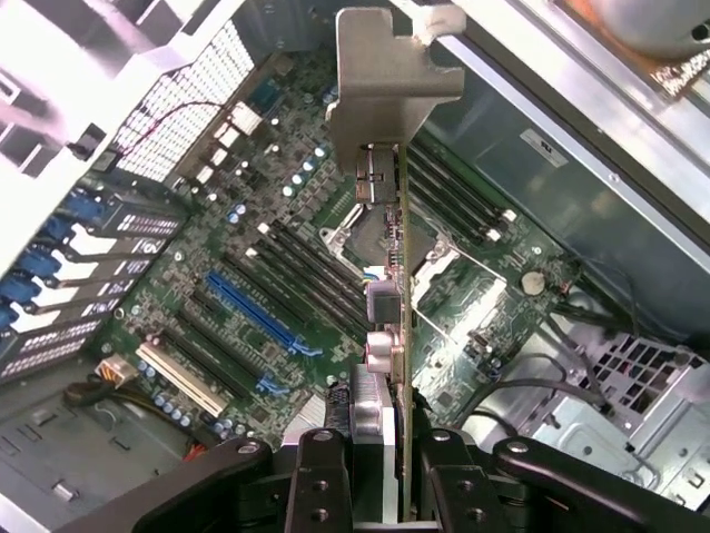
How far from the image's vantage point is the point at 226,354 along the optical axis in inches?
14.14

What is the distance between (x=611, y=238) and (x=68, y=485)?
368 millimetres

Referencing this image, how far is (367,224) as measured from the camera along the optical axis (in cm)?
36.3

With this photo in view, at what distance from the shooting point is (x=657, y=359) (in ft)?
1.052

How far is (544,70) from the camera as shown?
0.384m

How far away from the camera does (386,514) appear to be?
0.354 feet

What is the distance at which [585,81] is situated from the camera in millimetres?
386

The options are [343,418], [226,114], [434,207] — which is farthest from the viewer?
[434,207]

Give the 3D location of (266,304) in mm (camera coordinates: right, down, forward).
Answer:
(-74, 32, 365)

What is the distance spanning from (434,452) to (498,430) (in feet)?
1.049

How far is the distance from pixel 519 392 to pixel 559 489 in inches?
12.28

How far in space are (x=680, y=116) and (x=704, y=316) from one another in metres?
0.204

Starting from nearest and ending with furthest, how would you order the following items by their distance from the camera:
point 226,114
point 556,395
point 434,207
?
point 556,395, point 226,114, point 434,207

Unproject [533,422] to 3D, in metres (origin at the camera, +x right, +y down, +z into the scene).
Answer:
(0.124, 0.108, 0.301)

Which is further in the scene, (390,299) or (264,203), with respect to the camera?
(264,203)

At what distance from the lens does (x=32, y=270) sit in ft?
0.808

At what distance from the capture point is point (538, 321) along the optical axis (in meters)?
0.368

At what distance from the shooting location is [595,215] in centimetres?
26.9

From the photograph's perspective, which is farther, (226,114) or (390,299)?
(226,114)

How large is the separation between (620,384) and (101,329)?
16.65 inches

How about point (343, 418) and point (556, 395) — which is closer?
point (343, 418)

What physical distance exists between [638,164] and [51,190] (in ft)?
0.957

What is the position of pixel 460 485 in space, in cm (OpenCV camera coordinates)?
(2.0, 4.2, 8.3)
